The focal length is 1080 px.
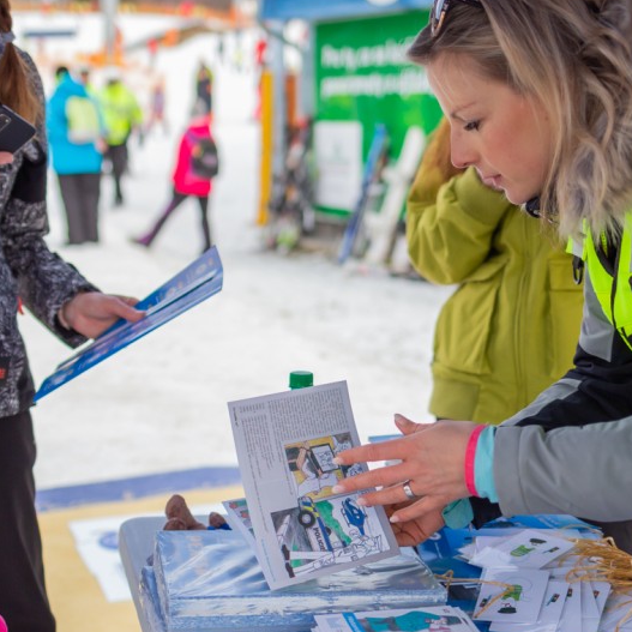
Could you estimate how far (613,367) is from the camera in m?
1.74

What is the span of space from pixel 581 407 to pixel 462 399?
1022 millimetres

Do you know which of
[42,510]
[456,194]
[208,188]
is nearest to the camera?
[456,194]

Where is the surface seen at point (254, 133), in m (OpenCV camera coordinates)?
(-1.47, -4.38, 25.84)

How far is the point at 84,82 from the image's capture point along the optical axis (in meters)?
12.4

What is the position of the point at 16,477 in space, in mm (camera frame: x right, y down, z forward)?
(-578, 312, 2049)

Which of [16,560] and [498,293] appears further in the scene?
[498,293]

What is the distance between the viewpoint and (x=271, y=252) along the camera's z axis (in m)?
11.2

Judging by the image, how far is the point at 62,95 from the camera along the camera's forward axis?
9.84 m

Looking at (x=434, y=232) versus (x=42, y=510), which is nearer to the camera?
(x=434, y=232)

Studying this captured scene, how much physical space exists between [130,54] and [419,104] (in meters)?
32.4

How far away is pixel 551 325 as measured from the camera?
2697mm

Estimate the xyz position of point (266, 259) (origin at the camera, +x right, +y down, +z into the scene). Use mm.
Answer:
(-490, -561, 10696)

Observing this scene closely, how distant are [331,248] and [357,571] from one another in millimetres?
9419

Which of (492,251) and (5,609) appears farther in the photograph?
(492,251)

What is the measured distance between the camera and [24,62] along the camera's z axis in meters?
2.12

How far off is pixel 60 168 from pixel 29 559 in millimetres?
8415

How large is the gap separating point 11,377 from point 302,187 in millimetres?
9073

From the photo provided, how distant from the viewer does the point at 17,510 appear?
204cm

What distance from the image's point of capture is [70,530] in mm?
3837

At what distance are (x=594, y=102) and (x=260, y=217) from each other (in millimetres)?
10616

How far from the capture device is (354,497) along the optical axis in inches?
59.7

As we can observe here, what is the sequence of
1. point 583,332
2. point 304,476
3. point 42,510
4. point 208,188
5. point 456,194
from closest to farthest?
1. point 304,476
2. point 583,332
3. point 456,194
4. point 42,510
5. point 208,188
